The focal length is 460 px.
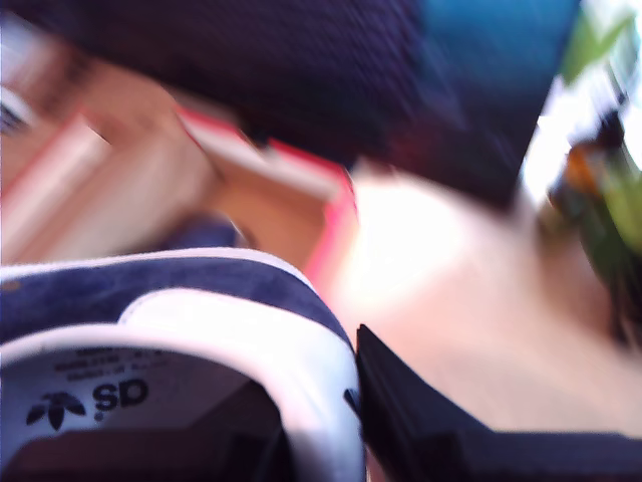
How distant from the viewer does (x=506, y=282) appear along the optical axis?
48.7 cm

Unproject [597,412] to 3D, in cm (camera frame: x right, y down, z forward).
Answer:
(24.3, 15.4, 41.3)

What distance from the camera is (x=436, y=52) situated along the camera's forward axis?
31.7 centimetres

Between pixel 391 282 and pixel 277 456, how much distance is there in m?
0.429

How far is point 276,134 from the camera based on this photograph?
0.483 meters

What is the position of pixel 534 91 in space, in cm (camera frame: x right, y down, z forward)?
(13.7, -9.9, 30.4)

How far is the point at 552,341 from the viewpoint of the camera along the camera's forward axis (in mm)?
449

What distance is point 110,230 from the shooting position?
460mm

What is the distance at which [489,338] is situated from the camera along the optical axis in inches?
18.01

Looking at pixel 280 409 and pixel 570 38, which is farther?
pixel 570 38

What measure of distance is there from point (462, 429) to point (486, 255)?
0.454 metres

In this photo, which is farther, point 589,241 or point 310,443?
point 589,241

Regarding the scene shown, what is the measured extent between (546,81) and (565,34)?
0.104ft

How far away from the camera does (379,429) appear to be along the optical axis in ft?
0.314

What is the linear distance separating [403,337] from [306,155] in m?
0.213

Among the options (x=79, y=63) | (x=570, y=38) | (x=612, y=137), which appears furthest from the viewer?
(x=79, y=63)

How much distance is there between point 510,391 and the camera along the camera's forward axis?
16.95 inches

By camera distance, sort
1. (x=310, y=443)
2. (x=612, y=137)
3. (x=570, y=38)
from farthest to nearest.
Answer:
1. (x=612, y=137)
2. (x=570, y=38)
3. (x=310, y=443)

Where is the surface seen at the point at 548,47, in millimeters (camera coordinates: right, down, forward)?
(135, -118, 280)

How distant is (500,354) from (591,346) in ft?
0.283

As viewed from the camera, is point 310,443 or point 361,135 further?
point 361,135

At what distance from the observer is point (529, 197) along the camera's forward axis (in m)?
0.534

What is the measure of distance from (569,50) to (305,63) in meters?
0.203
